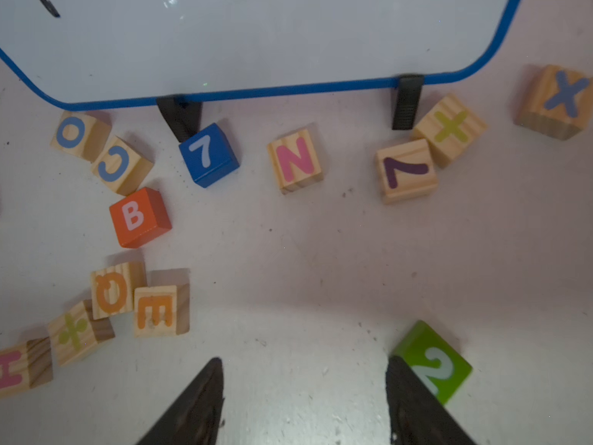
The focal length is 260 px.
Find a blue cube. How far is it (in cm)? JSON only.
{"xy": [209, 156], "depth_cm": 17.6}
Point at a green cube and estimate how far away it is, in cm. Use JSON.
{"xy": [439, 365], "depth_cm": 13.7}
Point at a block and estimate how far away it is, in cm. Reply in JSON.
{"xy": [556, 112], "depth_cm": 15.3}
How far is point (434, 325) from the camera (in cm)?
15.6
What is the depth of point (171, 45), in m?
0.151
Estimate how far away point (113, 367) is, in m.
0.178
